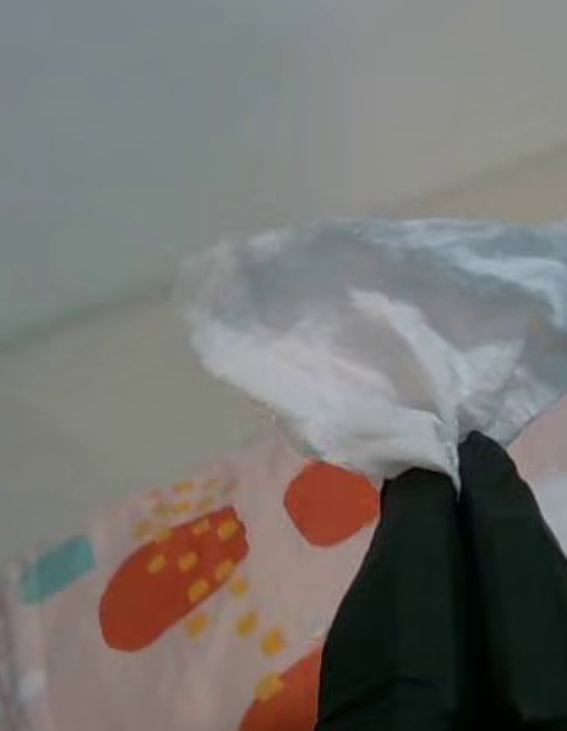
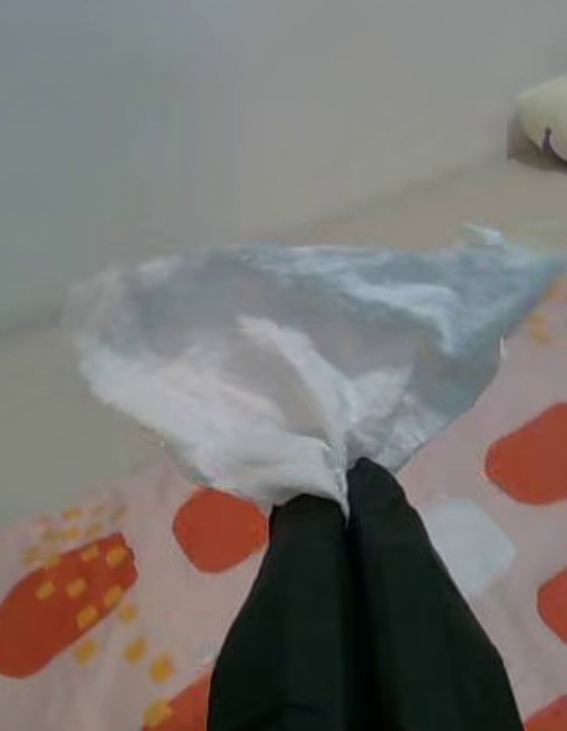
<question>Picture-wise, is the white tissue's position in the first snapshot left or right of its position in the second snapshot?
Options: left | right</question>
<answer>right</answer>
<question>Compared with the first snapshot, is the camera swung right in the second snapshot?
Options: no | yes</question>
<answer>yes</answer>
